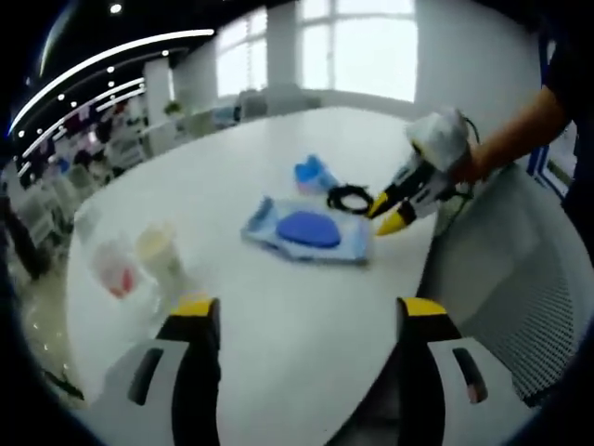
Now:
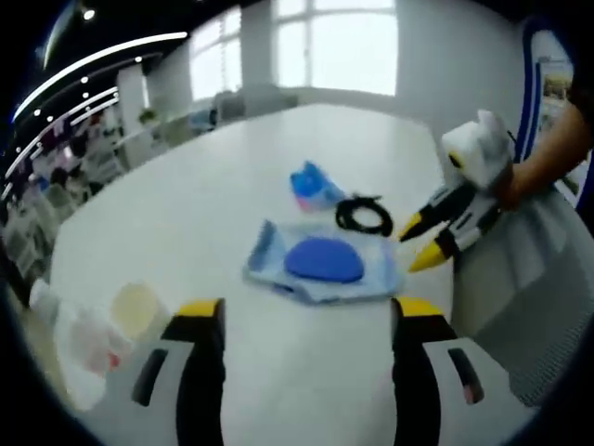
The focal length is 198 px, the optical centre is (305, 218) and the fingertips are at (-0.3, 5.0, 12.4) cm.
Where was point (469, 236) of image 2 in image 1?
[427, 208]
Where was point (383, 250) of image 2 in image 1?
[360, 226]
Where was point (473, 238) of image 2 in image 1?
[431, 209]
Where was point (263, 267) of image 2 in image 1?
[258, 229]
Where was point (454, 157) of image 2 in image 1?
[415, 144]
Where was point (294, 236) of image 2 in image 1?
[287, 209]
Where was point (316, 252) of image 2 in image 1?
[304, 222]
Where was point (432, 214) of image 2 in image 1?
[397, 192]
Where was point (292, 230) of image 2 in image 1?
[286, 205]
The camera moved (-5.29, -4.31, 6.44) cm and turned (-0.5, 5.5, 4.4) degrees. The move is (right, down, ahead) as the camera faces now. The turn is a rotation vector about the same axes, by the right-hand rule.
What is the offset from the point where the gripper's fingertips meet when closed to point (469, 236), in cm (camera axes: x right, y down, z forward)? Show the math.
Match in image 1: (427, 208)
Lens distortion: too large to triangulate
Depth ≈ 16.1 cm
Right of the camera ≈ 18.0 cm
Down from the camera ≈ 2.0 cm
From the fingertips = (right, down, depth) − fingertips = (18.0, 2.0, 16.1) − (-0.3, 5.0, 12.4) = (18.3, -3.0, 3.7) cm
Would closing now pinch that exact spot? no
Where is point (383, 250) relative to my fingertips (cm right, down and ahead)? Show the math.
Match in image 1: (360, 226)
Lens distortion: small
Without the rotation = (360, 226) rotated by (0.5, -5.5, -4.4) degrees = (340, 221)
Parallax in x = 340 − 383 = -43 px
Pixels from centre = 340 − 305 = 35 px
Depth = (focal length × move right − pixels from centre × move ahead) / parallax = (198 × (-5.29) − 35 × 6.44) / (-43) = (-1047.42 − 225.4) / (-43) = -1272.82 / (-43) = 29.6 cm
Right of the camera ≈ 12.5 cm
Down from the camera ≈ 5.1 cm
From the fingertips = (right, down, depth) − fingertips = (12.5, 5.1, 29.6) − (-0.3, 5.0, 12.4) = (12.8, 0.1, 17.2) cm
Would closing now pinch that exact spot? no
